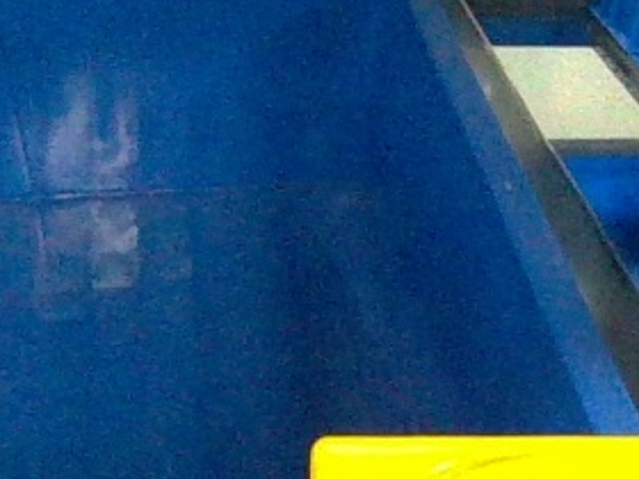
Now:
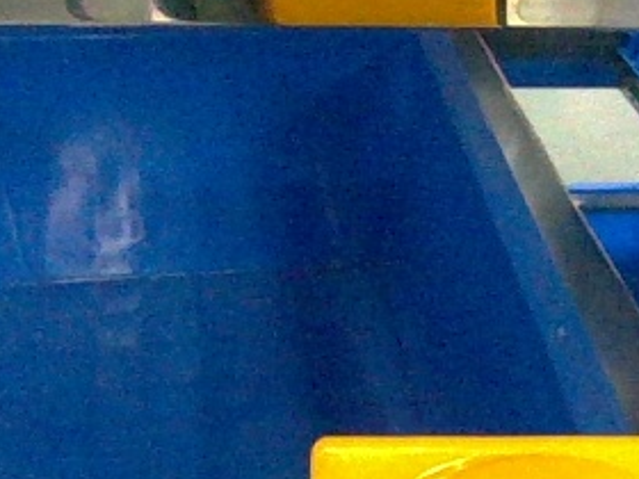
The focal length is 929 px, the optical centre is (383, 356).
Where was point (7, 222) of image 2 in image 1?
[13, 138]
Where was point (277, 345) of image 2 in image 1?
[262, 253]
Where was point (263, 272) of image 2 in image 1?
[250, 191]
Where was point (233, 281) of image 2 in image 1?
[223, 199]
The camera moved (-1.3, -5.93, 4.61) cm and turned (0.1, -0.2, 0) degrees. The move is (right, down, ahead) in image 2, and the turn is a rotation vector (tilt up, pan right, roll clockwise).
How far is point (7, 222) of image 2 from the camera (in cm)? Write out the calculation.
Same point in image 1: (13, 138)
Lens distortion: small
Without the rotation = (13, 138) rotated by (-0.1, 0.2, 0) degrees = (17, 140)
Parallax in y = 140 - 222 = -82 px
Pixels from centre = 140 - 356 = -216 px
Depth = (focal length * move down - pixels from centre * move ahead) / parallax = (929 * (-5.93) - (-216) * 4.61) / (-82) = (-5508.97 - (-995.76)) / (-82) = -4513.21 / (-82) = 55.0 cm
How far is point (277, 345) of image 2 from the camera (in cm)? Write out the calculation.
Same point in image 1: (262, 253)
Lens distortion: small
Without the rotation = (262, 253) rotated by (-0.1, 0.2, 0) degrees = (265, 255)
Parallax in y = 255 - 345 = -90 px
Pixels from centre = 255 - 356 = -101 px
Depth = (focal length * move down - pixels from centre * move ahead) / parallax = (929 * (-5.93) - (-101) * 4.61) / (-90) = (-5508.97 - (-465.61)) / (-90) = -5043.36 / (-90) = 56.0 cm
